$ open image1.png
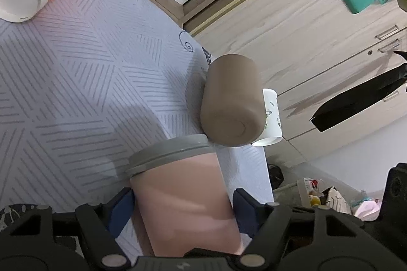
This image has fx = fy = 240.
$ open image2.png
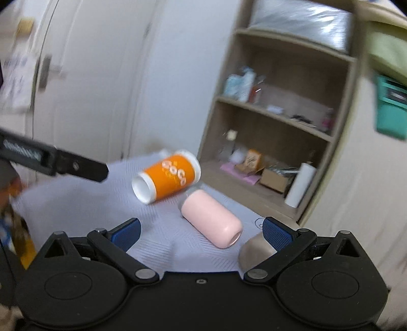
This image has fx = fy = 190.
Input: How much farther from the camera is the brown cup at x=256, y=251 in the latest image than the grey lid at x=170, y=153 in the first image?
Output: 0.105 meters
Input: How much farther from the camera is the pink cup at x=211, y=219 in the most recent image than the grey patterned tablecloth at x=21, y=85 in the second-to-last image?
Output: 0.170 meters
